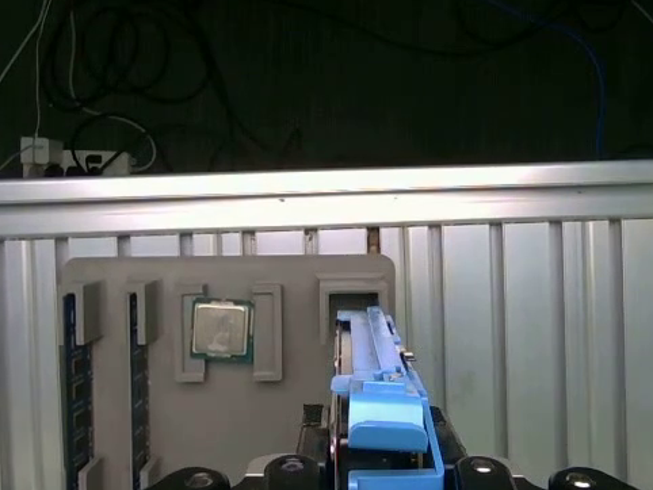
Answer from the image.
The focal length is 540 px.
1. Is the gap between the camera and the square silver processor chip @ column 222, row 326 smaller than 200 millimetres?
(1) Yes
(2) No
(2) No
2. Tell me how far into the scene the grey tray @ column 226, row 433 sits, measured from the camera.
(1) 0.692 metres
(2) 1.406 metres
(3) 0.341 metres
(3) 0.341 metres
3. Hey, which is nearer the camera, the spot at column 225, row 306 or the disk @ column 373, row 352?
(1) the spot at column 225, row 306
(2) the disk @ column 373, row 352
(2) the disk @ column 373, row 352
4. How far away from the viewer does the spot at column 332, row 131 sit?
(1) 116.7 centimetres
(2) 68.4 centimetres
(1) 116.7 centimetres
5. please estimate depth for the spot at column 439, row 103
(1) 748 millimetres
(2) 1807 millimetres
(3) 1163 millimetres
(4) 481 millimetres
(3) 1163 millimetres
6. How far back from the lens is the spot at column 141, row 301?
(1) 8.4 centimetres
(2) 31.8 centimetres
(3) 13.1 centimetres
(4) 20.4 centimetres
(2) 31.8 centimetres
